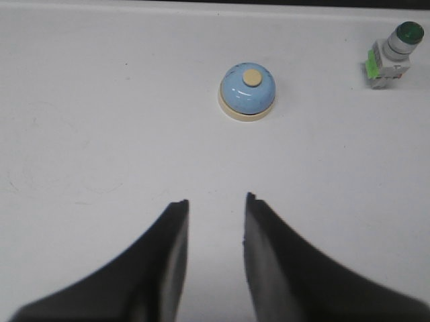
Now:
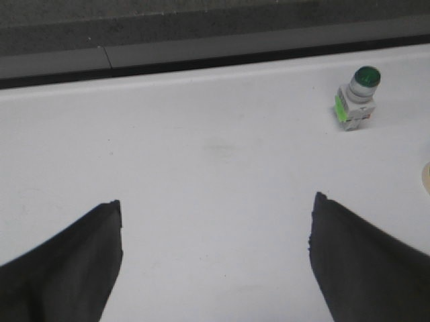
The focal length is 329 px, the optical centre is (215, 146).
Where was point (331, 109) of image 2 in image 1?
[361, 64]
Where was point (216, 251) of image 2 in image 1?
[225, 190]
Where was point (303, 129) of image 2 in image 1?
[328, 81]
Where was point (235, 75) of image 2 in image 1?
[265, 15]
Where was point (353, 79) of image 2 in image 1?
[394, 34]
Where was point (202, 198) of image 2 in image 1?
[217, 138]
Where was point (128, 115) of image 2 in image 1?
[149, 42]
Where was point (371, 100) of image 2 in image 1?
[407, 59]
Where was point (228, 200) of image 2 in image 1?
[243, 142]
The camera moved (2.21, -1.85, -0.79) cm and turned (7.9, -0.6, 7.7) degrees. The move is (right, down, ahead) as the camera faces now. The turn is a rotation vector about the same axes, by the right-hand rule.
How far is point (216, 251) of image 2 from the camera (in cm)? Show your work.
Match in image 1: (225, 190)
Lens distortion: small
Without the rotation = (225, 190) rotated by (-7.9, 0.6, -7.7) degrees = (238, 235)
Shift in x = 238 - 216 = 22 px
Pixels from centre = 238 - 215 = 23 px
Depth = (focal length * move right - pixels from centre * move ahead) / shift = (329 * 2.21 - 23 * (-0.79)) / 22 = (727.09 - (-18.17)) / 22 = 745.26 / 22 = 33.9 cm
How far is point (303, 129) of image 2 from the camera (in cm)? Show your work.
Match in image 1: (328, 81)
Lens distortion: small
Without the rotation = (328, 81) rotated by (-7.9, 0.6, -7.7) degrees = (323, 112)
Shift in x = 323 - 303 = 20 px
Pixels from centre = 323 - 215 = 108 px
Depth = (focal length * move right - pixels from centre * move ahead) / shift = (329 * 2.21 - 108 * (-0.79)) / 20 = (727.09 - (-85.32)) / 20 = 812.41 / 20 = 40.6 cm
